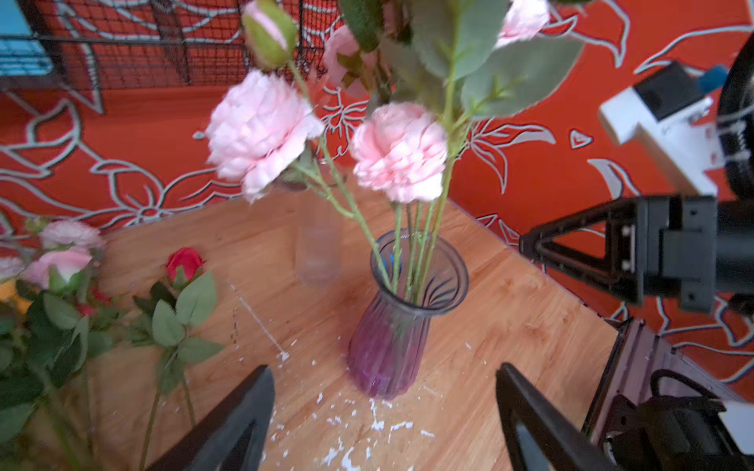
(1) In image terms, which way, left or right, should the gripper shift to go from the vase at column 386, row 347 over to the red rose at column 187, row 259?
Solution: left
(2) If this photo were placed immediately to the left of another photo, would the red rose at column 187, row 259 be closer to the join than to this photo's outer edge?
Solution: no
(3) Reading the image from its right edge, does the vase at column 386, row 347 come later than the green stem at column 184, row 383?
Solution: no
